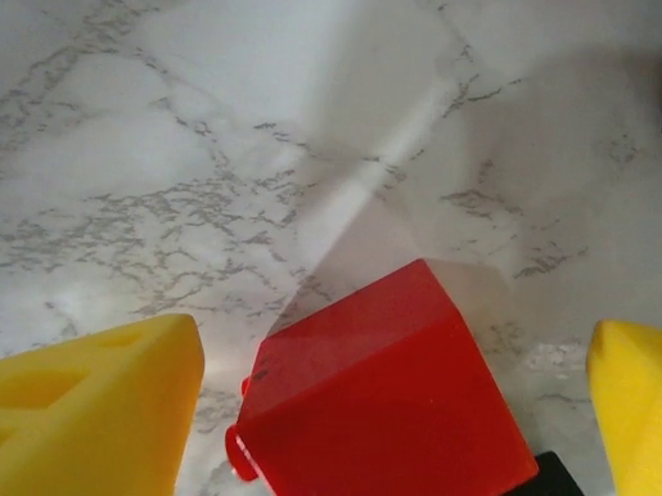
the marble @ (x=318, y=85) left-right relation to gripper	left
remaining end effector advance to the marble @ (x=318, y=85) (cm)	2.8
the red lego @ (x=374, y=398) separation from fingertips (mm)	20
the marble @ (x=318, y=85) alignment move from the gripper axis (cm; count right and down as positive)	(-1.6, -4.1)
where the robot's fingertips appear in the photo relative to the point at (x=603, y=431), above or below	above
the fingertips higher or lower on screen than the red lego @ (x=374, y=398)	higher
